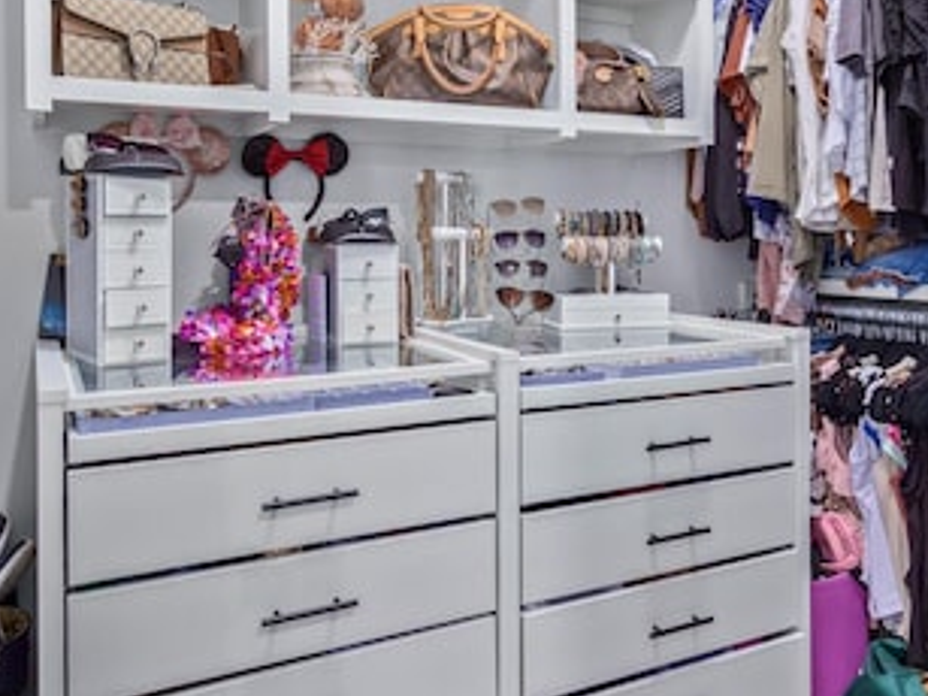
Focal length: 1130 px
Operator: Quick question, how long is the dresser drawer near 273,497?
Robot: 61 cm
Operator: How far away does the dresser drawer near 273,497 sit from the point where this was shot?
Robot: 162 cm
